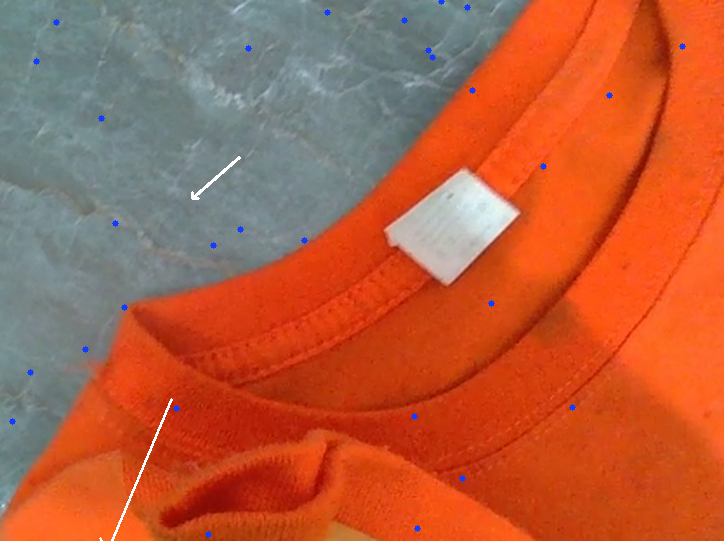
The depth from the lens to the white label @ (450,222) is 7.0 in.
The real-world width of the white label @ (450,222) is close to 1.1 in.
